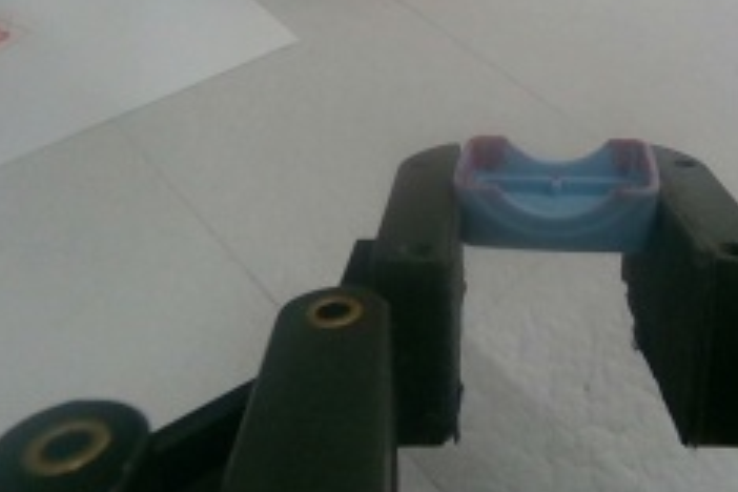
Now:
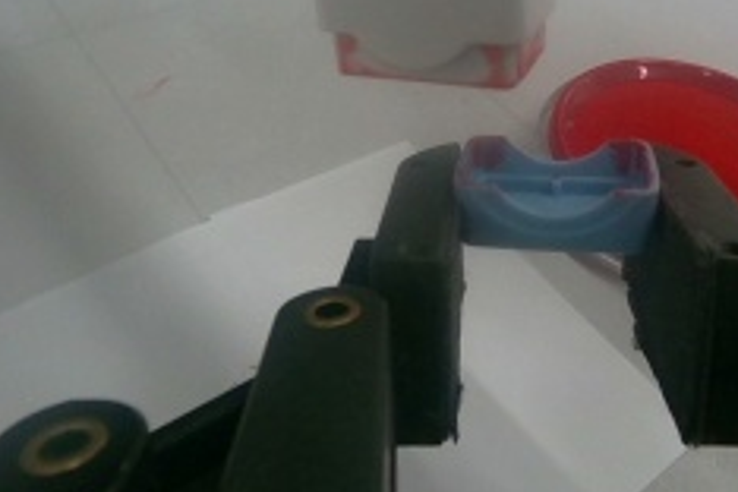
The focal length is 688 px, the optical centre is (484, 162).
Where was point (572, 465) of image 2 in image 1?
[199, 55]
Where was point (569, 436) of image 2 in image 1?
[202, 43]
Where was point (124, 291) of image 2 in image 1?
out of view
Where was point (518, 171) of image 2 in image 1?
on the gripper
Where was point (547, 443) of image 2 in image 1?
[184, 45]
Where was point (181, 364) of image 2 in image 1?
out of view
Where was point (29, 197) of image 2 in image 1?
out of view
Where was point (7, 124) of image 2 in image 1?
out of view
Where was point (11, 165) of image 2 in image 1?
out of view
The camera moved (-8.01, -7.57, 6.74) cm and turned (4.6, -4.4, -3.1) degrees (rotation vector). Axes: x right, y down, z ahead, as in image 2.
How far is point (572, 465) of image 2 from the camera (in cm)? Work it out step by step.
Same point in image 1: (199, 55)
Lens distortion: small
Corrected for the turn = (199, 55) rotated by (-4.6, 4.4, 3.1) degrees = (266, 100)
Parallax in y = 100 − 465 = -365 px
Pixels from centre = 100 − 162 = -62 px
Depth = (focal length × move down − pixels from centre × move ahead) / parallax = (688 × (-7.57) − (-62) × 6.74) / (-365) = (-5208.16 − (-417.88)) / (-365) = -4790.28 / (-365) = 13.1 cm
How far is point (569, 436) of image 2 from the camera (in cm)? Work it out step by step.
Same point in image 1: (202, 43)
Lens distortion: small
Corrected for the turn = (202, 43) rotated by (-4.6, 4.4, 3.1) degrees = (270, 89)
Parallax in y = 89 − 436 = -347 px
Pixels from centre = 89 − 162 = -73 px
Depth = (focal length × move down − pixels from centre × move ahead) / parallax = (688 × (-7.57) − (-73) × 6.74) / (-347) = (-5208.16 − (-492.02)) / (-347) = -4716.14 / (-347) = 13.6 cm
